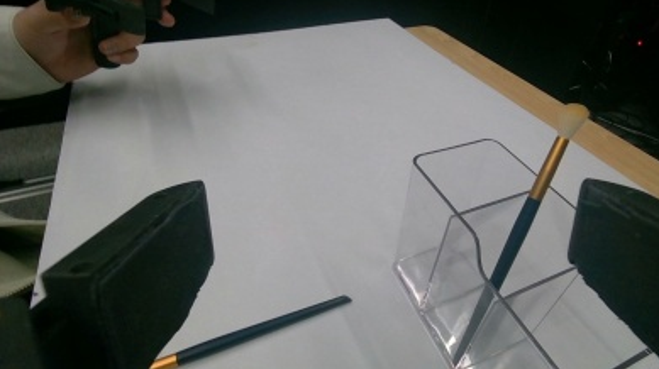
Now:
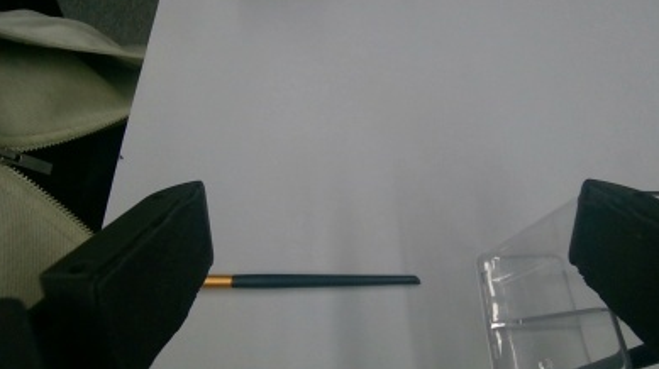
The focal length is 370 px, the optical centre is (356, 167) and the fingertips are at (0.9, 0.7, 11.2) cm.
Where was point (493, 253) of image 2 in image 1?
[399, 253]
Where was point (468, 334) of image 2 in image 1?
[404, 325]
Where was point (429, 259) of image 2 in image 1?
[353, 280]
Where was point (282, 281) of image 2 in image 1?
[225, 341]
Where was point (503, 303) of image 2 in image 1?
[423, 291]
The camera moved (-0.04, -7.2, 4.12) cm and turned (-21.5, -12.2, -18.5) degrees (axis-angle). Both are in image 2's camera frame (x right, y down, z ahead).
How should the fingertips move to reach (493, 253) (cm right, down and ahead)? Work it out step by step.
Same point in image 1: (399, 253)
Lens distortion: small
With the camera's turn undone = (399, 253) rotated by (21.5, 12.2, 18.5) degrees = (472, 137)
Parallax in y = 137 - 253 = -116 px
Pixels from centre = 137 - 167 = -30 px
Depth = (focal length · move down - pixels from centre · move ahead) / parallax = (370 · (-7.2) - (-30) · 4.12) / (-116) = (-2664 - (-123.6)) / (-116) = -2540.4 / (-116) = 21.9 cm
Right of the camera = (x - centre x) · depth / focal length = (493 - 356) · 21.9 / 370 = 8.1 cm
Down from the camera = (y - centre y) · depth / focal length = (253 - 167) · 21.9 / 370 = 5.1 cm
From the fingertips = (right, down, depth) - fingertips = (8.1, 5.1, 21.9) - (0.9, 0.7, 11.2) = (7.2, 4.4, 10.7) cm
Between the fingers? no
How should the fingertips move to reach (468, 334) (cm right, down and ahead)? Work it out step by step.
Same point in image 1: (404, 325)
Lens distortion: small
With the camera's turn undone = (404, 325) rotated by (21.5, 12.2, 18.5) degrees = (450, 201)
Parallax in y = 201 - 334 = -133 px
Pixels from centre = 201 - 167 = 34 px
Depth = (focal length · move down - pixels from centre · move ahead) / parallax = (370 · (-7.2) - 34 · 4.12) / (-133) = (-2664 - 140.08) / (-133) = -2804.08 / (-133) = 21.1 cm
Right of the camera = (x - centre x) · depth / focal length = (468 - 356) · 21.1 / 370 = 6.4 cm
Down from the camera = (y - centre y) · depth / focal length = (334 - 167) · 21.1 / 370 = 9.5 cm
From the fingertips = (right, down, depth) - fingertips = (6.4, 9.5, 21.1) - (0.9, 0.7, 11.2) = (5.5, 8.8, 9.9) cm
Between the fingers? no
